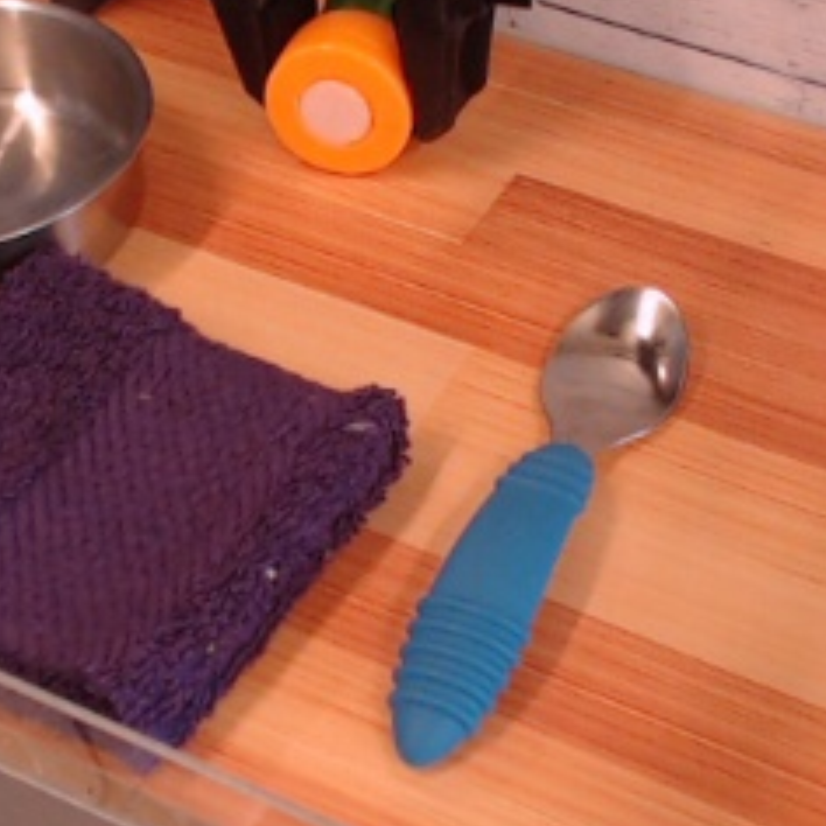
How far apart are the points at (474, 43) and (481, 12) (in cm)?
1.0
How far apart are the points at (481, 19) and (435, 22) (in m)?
0.027
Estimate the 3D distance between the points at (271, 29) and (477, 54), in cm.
5.3
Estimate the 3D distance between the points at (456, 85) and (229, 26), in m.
0.061
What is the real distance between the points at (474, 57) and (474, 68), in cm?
0.3
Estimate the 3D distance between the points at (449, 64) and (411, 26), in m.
0.013
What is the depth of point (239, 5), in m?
0.527
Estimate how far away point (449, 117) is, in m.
0.526
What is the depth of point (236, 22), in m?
0.532
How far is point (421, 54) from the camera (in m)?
0.513
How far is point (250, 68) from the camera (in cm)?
54.1
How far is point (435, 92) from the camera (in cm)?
52.0
